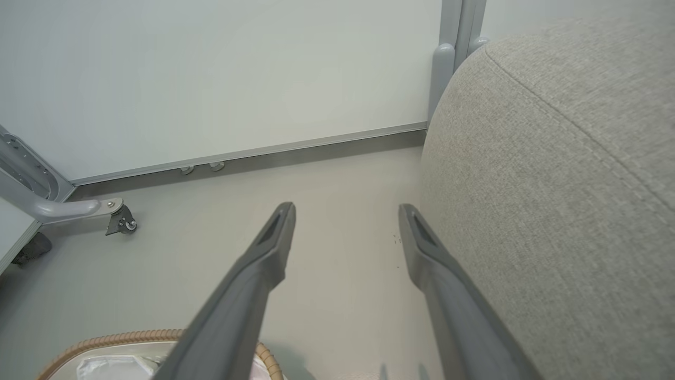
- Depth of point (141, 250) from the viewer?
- 0.551 m.
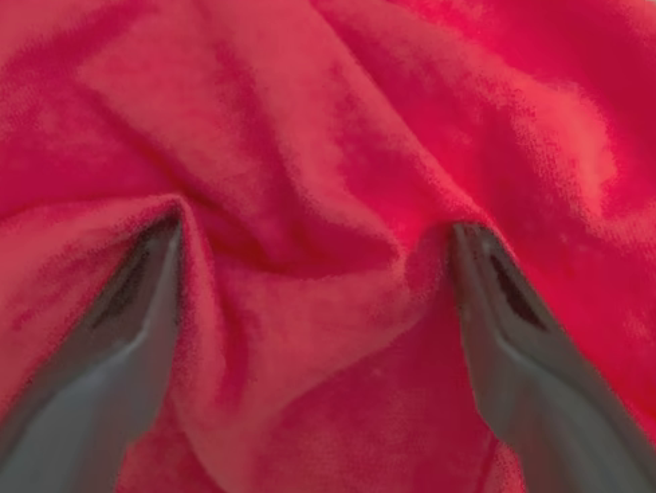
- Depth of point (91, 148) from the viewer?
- 0.101 m.
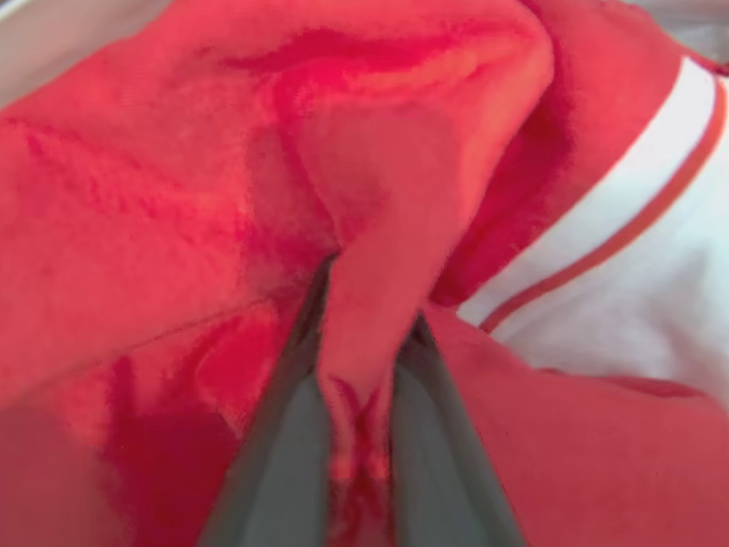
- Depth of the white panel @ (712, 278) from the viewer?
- 0.094 m.
